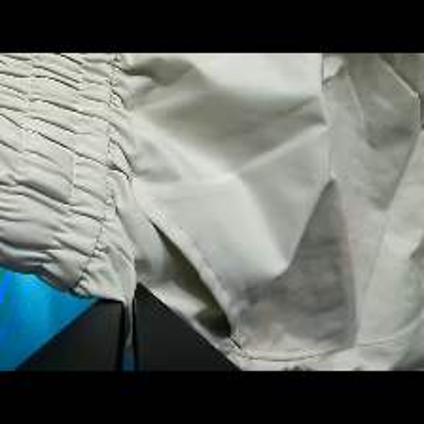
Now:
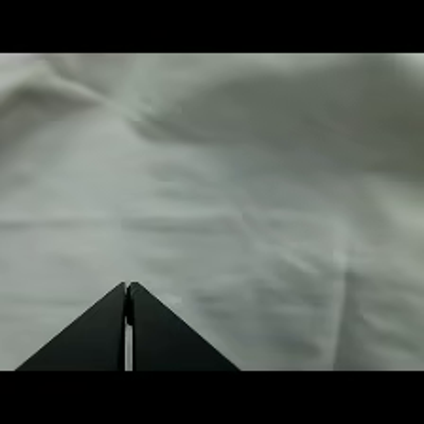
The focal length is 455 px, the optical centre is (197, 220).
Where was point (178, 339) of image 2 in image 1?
on the gripper
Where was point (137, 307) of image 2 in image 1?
on the gripper
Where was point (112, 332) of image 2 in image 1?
on the gripper
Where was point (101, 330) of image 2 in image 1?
on the gripper
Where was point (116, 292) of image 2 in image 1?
on the gripper
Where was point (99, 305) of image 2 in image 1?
on the gripper
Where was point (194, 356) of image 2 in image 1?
on the gripper
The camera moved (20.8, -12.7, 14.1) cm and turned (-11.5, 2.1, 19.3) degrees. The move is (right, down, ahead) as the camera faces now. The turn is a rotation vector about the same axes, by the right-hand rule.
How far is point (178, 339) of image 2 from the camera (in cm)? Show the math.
Match in image 1: it moves with the camera, so can't triangulate
Depth by eye ≈ 11.5 cm
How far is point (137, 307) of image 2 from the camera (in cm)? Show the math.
Match in image 1: it moves with the camera, so can't triangulate
Depth by eye ≈ 13.7 cm
